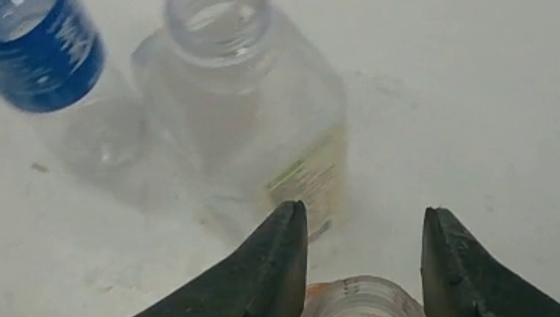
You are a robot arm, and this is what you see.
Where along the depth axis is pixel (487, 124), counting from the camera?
45.3 centimetres
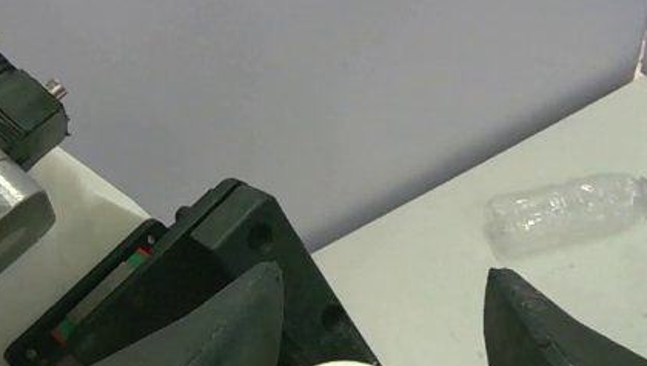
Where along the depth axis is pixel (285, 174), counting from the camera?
72.9 centimetres
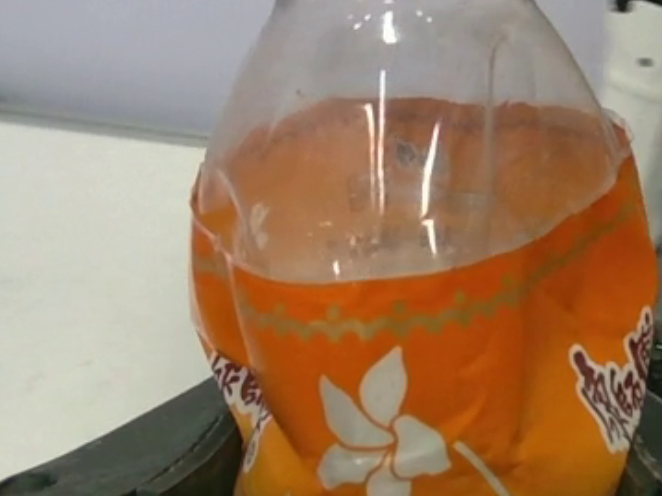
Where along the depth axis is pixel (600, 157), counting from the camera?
8.2 centimetres
